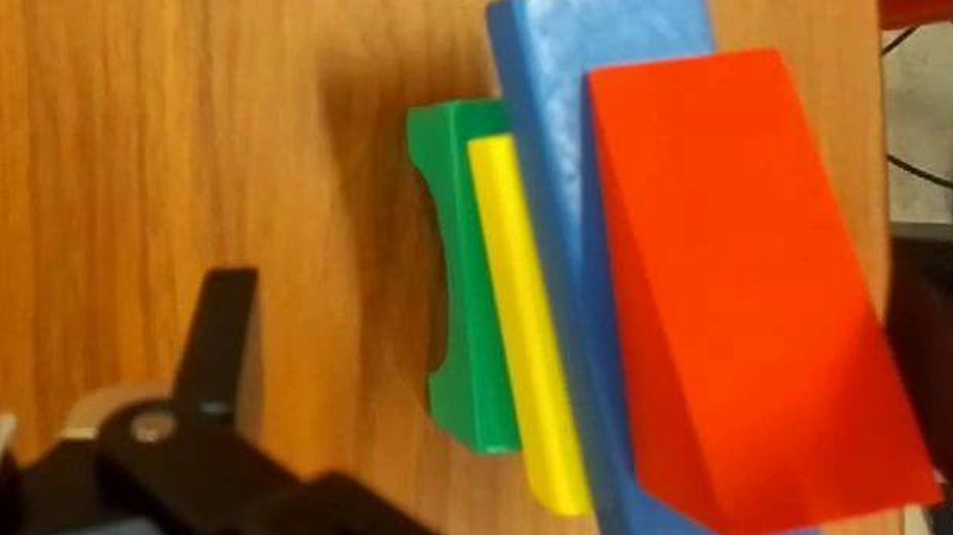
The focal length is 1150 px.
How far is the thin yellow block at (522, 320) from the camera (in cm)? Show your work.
Actual size ≈ 6.3 cm
Edges: (483, 136), (565, 517)
Size in pixels = √((565 - 483)² + (517 - 136)²) = 390 px
Distance from the camera = focal length · actual size / size in pixels = 1150 · 6.3 / 390 = 18.6 cm
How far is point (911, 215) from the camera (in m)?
1.068
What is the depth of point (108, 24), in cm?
21.2
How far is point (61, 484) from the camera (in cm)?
11.2
